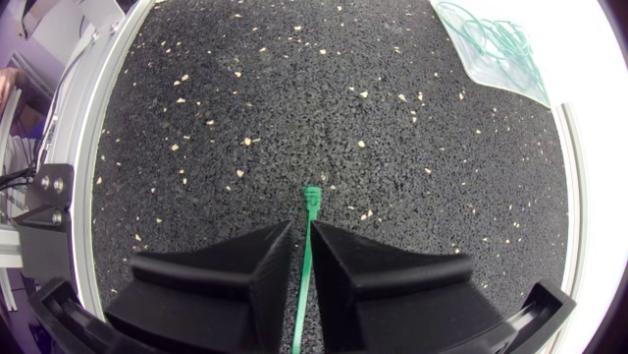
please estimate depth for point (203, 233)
The depth is 13.2cm.
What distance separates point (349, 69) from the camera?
That's 16.2cm.
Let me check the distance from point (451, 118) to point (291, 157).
Roughly 13.7cm.
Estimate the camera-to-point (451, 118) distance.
Roughly 15.6cm.
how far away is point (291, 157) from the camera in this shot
It's roughly 14.5cm from the lens.
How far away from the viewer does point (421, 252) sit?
Approximately 13.3cm.
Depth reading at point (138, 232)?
Maybe 12.9cm.
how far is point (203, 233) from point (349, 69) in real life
Approximately 16.1cm.
